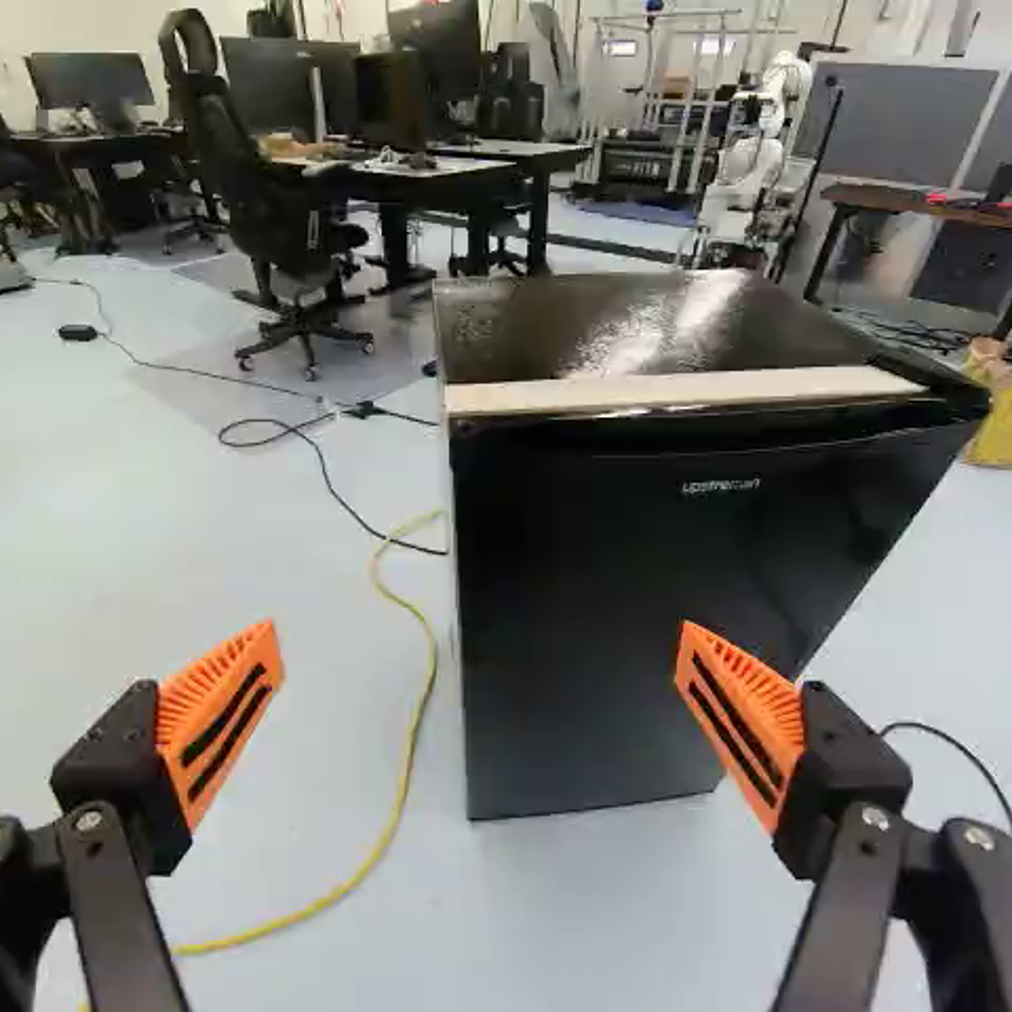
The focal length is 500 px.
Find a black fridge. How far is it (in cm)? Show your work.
Pixel: (669, 612)
Edges: (456, 552), (909, 523)
Apparent size = sqrt((909 - 456)**2 + (552 - 523)**2) = 454 px
Real size ~ 45.8 cm
Distance from the camera = focal length * real size / apparent size = 500 * 45.8 / 454 = 50.4 cm
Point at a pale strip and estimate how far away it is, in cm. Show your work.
Pixel: (690, 388)
Edges: (445, 402), (900, 378)
Apparent size = sqrt((900 - 445)**2 + (402 - 378)**2) = 456 px
Real size ~ 42.1 cm
Distance from the camera = focal length * real size / apparent size = 500 * 42.1 / 456 = 46.2 cm
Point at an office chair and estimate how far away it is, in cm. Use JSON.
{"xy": [292, 235], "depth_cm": 182.8}
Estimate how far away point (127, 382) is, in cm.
227.3
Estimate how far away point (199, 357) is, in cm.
248.5
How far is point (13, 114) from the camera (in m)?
4.008
